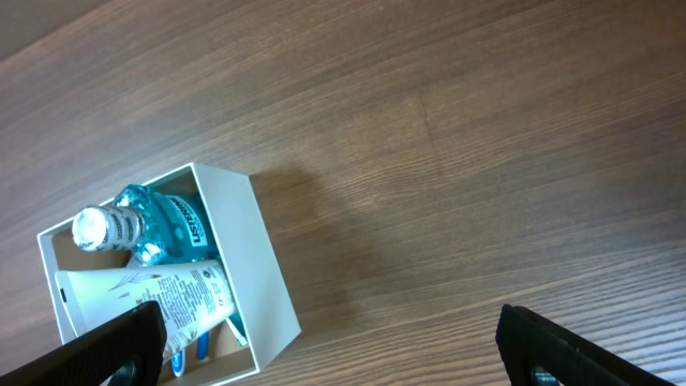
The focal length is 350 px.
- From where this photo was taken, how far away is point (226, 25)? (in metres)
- 0.426 metres
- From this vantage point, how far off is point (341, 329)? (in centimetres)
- 36.5 centimetres
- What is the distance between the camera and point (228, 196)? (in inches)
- 13.3 inches
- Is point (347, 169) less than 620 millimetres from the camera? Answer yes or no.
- yes
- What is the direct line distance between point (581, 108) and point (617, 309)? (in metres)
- 0.189 metres
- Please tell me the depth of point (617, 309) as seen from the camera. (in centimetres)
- 31.3 centimetres
